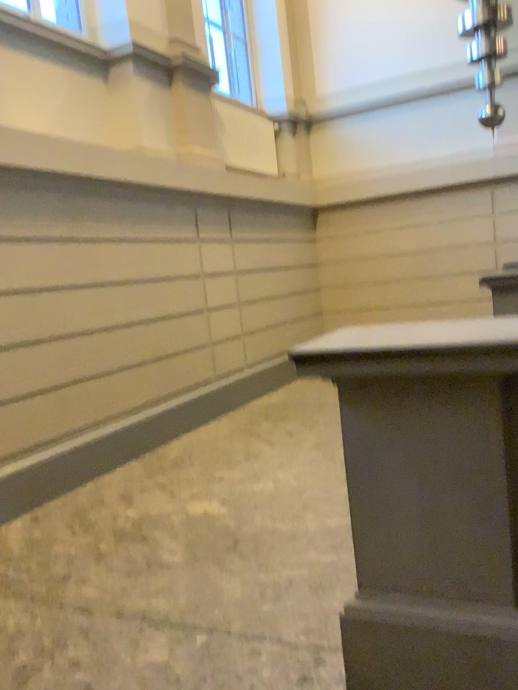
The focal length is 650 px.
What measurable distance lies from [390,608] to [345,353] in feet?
2.25

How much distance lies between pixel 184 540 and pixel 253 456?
1333 millimetres

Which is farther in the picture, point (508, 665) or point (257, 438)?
point (257, 438)

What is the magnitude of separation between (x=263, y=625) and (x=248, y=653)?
15cm

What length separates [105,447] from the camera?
14.0 feet

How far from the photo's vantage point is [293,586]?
241 centimetres

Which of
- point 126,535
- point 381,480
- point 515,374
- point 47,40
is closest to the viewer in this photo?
point 515,374

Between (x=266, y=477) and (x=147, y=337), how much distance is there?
161 centimetres

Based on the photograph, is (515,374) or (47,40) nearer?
(515,374)

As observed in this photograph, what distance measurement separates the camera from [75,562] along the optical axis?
2862 mm

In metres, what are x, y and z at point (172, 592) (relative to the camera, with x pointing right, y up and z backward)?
(-0.33, -0.95, -2.48)

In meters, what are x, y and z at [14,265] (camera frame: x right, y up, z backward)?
(-1.40, 0.46, -3.68)

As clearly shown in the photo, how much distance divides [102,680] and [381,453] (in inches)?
44.7

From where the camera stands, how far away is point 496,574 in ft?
5.19

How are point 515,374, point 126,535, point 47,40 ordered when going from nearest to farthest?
point 515,374, point 126,535, point 47,40

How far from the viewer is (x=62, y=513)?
139 inches

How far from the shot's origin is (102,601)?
8.10ft

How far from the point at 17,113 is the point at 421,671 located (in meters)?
4.02

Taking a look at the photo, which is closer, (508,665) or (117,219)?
(508,665)

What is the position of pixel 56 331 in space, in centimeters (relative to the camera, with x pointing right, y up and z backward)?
(-124, 8, -397)

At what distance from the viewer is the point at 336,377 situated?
1618 millimetres

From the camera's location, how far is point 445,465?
62.7 inches

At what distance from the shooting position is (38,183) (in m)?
3.89
